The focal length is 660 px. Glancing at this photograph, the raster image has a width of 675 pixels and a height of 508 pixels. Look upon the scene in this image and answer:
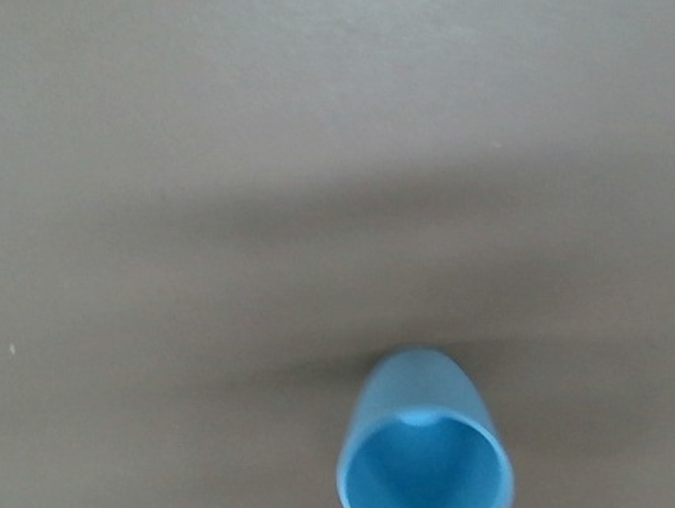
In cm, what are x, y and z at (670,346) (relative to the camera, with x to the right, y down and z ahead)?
(19.2, 5.3, 36.6)

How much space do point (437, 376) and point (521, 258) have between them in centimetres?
8.1

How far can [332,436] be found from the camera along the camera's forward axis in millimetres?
401

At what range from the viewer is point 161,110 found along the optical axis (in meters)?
0.35

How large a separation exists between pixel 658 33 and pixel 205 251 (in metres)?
0.26

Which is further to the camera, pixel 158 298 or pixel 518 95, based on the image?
pixel 158 298

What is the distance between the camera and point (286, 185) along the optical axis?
14.14 inches

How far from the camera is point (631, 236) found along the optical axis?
35.1 cm

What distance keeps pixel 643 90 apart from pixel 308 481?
0.975 ft

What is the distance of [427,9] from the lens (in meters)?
0.33

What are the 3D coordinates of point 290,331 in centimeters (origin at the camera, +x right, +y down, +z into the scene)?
(-2.8, 4.5, 38.3)

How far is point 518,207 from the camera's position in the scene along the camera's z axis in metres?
0.35

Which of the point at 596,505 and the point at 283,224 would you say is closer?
the point at 283,224

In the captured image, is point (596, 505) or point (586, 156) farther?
point (596, 505)

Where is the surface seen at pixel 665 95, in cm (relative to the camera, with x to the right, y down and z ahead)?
(16.5, -7.9, 33.0)

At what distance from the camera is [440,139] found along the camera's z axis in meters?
0.34

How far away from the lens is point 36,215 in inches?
14.77

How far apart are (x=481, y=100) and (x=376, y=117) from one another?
5.4 cm

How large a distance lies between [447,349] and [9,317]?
26.1 cm

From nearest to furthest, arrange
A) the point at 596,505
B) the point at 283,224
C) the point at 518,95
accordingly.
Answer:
1. the point at 518,95
2. the point at 283,224
3. the point at 596,505

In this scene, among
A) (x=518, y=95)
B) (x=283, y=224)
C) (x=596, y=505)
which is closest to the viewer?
(x=518, y=95)

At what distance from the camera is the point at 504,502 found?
29.2 centimetres

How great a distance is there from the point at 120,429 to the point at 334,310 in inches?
6.30
